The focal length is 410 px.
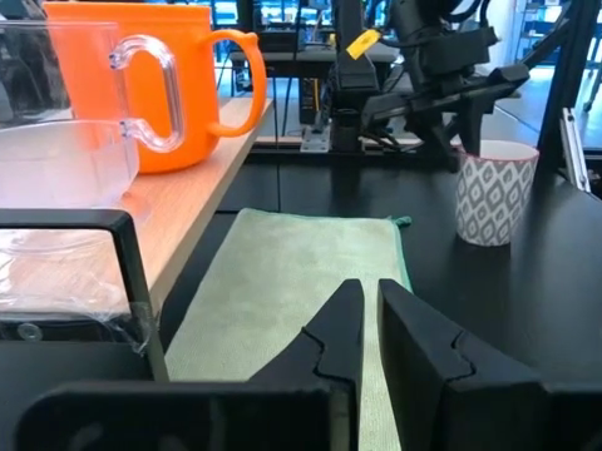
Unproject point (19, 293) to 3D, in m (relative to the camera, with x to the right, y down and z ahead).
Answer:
(-0.093, 0.023, 0.140)

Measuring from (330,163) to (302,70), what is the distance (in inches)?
21.72

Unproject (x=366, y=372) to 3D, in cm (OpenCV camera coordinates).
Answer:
(4.7, 10.4, 28.3)

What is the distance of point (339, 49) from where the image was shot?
64.8cm

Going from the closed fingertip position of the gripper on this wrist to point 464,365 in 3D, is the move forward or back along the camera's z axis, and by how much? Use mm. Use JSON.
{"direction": "back", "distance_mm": 48}

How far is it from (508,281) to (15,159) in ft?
1.28

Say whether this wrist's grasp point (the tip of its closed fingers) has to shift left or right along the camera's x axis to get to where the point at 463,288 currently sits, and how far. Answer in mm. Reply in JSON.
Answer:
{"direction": "right", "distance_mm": 136}

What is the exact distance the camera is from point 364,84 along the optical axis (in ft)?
2.13

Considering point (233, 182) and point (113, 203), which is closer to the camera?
point (113, 203)

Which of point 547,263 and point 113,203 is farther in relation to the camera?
point 547,263

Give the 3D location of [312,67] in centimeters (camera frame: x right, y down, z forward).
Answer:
(3.5, -44.0, 113.0)

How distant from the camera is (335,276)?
0.40 meters

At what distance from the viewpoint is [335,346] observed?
0.07 metres

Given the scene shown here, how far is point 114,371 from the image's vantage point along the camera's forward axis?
141 millimetres

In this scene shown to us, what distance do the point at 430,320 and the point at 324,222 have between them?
1.380 ft

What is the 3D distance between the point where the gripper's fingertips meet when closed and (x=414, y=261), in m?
0.33

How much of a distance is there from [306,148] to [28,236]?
60.1cm

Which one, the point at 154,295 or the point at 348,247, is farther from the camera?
the point at 348,247

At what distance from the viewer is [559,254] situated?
16.66 inches

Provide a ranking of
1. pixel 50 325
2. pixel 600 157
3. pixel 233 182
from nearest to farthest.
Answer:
pixel 50 325, pixel 233 182, pixel 600 157

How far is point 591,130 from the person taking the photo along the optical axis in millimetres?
3088

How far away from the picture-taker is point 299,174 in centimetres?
65.4

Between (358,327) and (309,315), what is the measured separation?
10.73 inches

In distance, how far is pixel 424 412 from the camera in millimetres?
67

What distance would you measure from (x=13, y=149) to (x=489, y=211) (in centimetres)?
40.7

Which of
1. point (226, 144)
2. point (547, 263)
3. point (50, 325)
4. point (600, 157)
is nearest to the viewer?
point (50, 325)

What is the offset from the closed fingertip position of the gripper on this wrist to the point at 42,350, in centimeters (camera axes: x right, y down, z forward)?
(-10.3, 2.1, 3.0)
